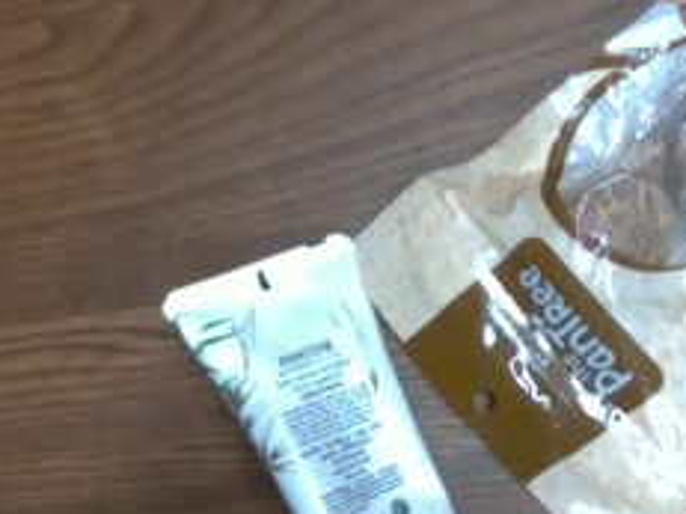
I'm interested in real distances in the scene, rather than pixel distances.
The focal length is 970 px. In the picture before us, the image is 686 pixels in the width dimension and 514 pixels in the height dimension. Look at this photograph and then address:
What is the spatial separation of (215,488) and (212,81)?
161 mm

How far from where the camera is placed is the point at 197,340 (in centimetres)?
33.8

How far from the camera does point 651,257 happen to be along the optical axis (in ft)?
1.114

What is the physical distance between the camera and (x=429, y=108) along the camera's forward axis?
0.382 meters

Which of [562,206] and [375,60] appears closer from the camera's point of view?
[562,206]

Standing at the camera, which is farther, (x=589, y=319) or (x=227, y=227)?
(x=227, y=227)

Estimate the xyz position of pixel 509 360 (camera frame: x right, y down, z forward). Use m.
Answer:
(0.060, 0.038, 0.348)

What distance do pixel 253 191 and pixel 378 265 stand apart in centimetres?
5.9

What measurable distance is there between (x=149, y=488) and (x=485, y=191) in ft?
0.559

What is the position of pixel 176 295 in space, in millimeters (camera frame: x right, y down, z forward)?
(-59, 14, 344)

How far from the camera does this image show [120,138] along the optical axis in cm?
39.0

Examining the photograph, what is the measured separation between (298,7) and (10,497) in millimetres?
225

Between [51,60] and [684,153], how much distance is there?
24.9 centimetres

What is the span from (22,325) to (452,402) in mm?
172

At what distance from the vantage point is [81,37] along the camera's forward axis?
1.304ft

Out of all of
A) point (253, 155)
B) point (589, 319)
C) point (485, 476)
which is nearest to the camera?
point (589, 319)

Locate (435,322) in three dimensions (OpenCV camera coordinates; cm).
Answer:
(3.4, 2.4, 35.8)

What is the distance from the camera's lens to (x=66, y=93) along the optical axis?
1.294 feet

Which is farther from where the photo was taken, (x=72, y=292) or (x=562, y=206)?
(x=72, y=292)

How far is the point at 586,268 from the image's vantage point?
335mm

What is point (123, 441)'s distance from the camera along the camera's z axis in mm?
372

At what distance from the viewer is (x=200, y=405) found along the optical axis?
37.2 centimetres

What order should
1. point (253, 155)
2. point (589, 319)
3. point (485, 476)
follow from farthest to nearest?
point (253, 155) > point (485, 476) > point (589, 319)
